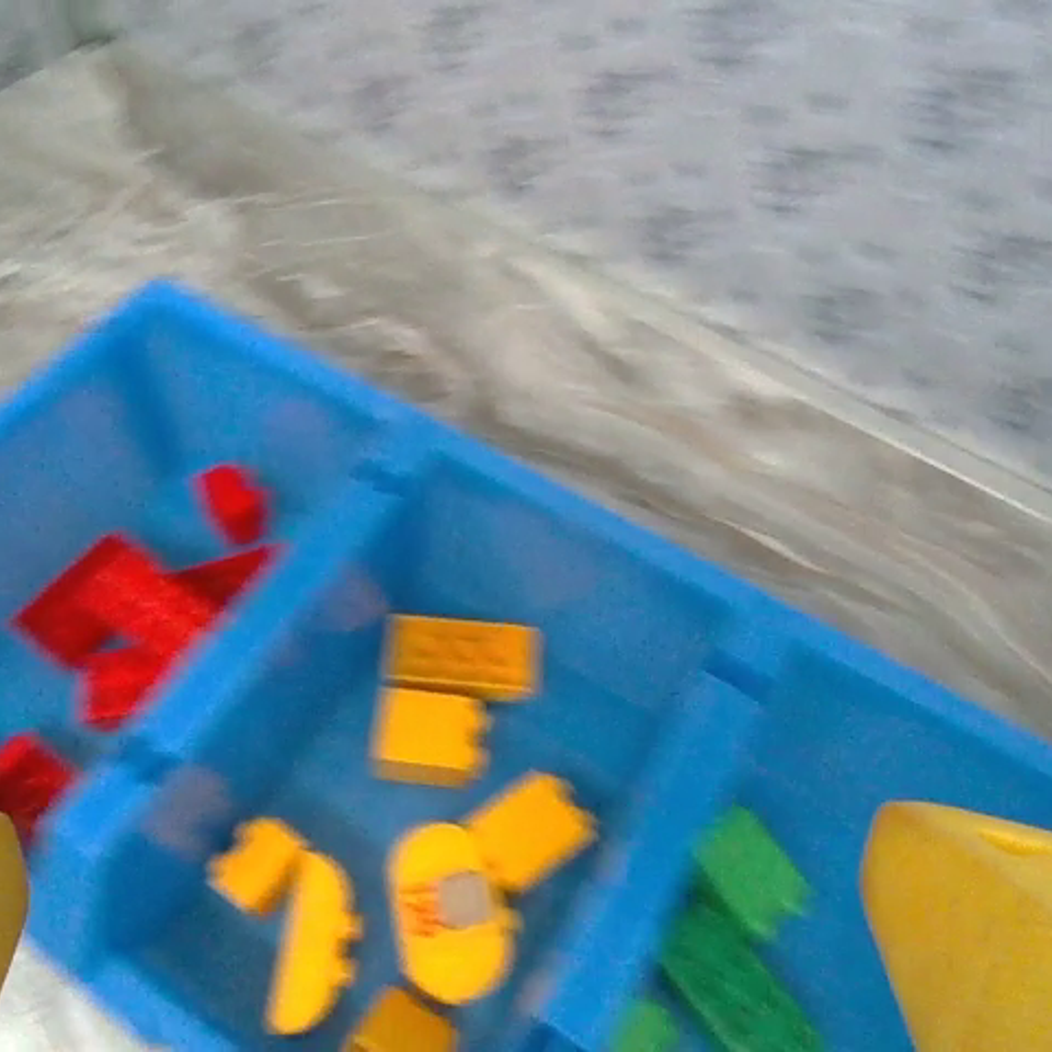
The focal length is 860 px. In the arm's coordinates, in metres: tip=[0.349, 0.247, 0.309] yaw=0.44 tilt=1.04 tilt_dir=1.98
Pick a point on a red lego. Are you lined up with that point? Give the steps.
Red lego: at (237, 502)
Where the gripper would land if it went straight down: (420, 1034)
Offset right in the image ≈ -0.089 m
Offset up in the image ≈ 0.227 m
Image right, in the arm's axes = (cos(yaw), sin(yaw)) = (cos(0.44), sin(0.44)) = (0.905, 0.426)
Image up, in the arm's axes = (-sin(yaw), cos(yaw)) = (-0.426, 0.905)
Move = offset right * image right + offset up * image up = -0.089 * (0.905, 0.426) + 0.227 * (-0.426, 0.905) = (-0.177, 0.168) m
New position = tip + move = (0.349, 0.247) + (-0.177, 0.168) = (0.172, 0.415) m
Length of the move = sqrt((-0.177)^2 + 0.168^2) = 0.244 m
Lined up (within 0.02 m)? 0.244 >= 0.02, so no
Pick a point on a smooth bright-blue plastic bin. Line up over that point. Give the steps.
Smooth bright-blue plastic bin: at (693, 695)
Where the gripper would land if it went straight down: (420, 1034)
Offset right in the image ≈ 0.094 m
Offset up in the image ≈ 0.093 m
Image right, in the arm's axes = (cos(yaw), sin(yaw)) = (cos(0.44), sin(0.44)) = (0.905, 0.426)
Image up, in the arm's axes = (-sin(yaw), cos(yaw)) = (-0.426, 0.905)
Move = offset right * image right + offset up * image up = 0.094 * (0.905, 0.426) + 0.093 * (-0.426, 0.905) = (0.045, 0.124) m
New position = tip + move = (0.349, 0.247) + (0.045, 0.124) = (0.394, 0.371) m
Length of the move = sqrt(0.045^2 + 0.124^2) = 0.132 m
Lined up before the move (within 0.02 m)? 0.132 >= 0.02, so no
